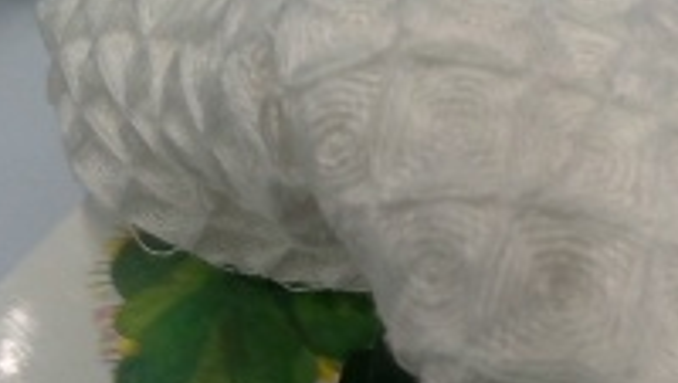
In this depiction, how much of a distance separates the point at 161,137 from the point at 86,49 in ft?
0.054

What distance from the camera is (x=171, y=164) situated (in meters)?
0.096

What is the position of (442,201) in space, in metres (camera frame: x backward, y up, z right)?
(-0.069, -0.001, 0.010)

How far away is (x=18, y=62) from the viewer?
0.187 m

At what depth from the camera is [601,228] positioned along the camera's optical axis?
0.211 feet

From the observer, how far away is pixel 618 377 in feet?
0.197

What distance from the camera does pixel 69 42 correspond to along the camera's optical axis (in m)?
0.102

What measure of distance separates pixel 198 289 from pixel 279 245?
34 millimetres

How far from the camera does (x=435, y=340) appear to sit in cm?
6.7

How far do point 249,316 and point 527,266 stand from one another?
0.210 feet

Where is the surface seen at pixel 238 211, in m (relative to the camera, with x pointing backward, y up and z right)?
(-0.095, -0.003, -0.012)

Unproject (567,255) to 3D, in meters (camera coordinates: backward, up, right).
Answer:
(-0.064, -0.006, 0.021)

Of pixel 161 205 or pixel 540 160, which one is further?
pixel 161 205

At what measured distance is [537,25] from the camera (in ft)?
0.246

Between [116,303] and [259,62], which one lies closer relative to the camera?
[259,62]

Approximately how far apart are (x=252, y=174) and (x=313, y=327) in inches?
1.39

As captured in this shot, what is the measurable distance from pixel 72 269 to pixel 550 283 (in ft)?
0.303

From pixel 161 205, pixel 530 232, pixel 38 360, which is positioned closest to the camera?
pixel 530 232

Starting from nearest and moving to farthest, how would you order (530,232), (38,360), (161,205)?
(530,232)
(161,205)
(38,360)

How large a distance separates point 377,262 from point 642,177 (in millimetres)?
27

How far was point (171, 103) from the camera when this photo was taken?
0.091 m

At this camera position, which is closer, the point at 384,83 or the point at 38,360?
the point at 384,83

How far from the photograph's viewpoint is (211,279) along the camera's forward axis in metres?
0.125
